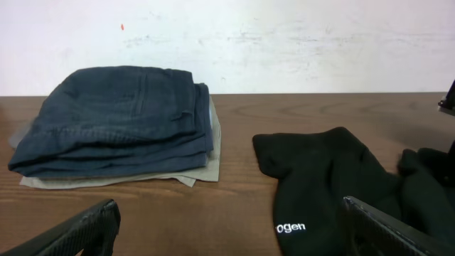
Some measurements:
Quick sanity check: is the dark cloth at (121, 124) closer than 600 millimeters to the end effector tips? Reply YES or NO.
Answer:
YES
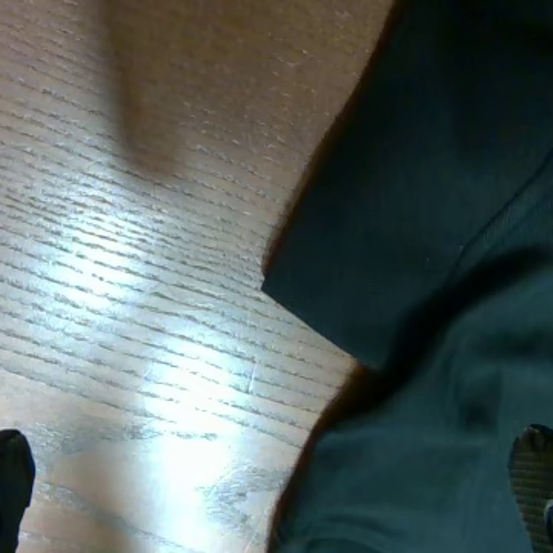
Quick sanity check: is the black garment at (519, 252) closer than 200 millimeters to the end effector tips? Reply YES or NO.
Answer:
YES
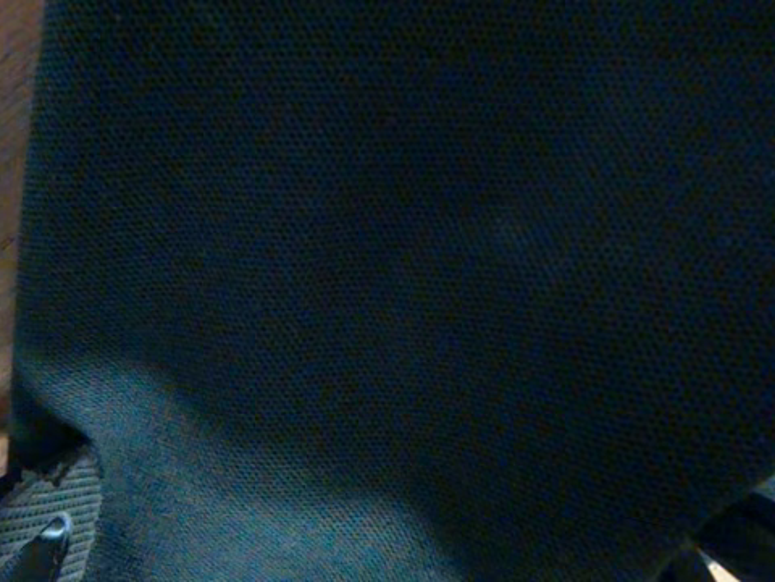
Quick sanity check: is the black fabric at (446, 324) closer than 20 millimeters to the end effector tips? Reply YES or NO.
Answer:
NO
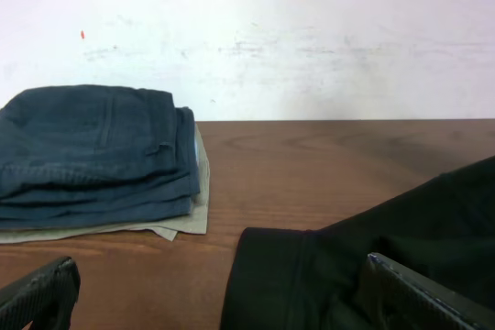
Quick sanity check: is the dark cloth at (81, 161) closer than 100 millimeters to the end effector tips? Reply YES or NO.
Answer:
NO
